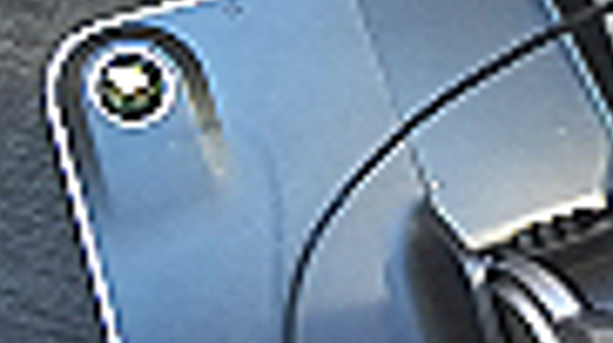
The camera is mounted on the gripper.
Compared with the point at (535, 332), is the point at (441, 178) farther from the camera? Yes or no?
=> yes
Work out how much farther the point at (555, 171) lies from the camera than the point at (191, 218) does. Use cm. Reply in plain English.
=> My estimate is 7 cm.
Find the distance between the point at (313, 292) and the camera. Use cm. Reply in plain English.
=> 40 cm, roughly.
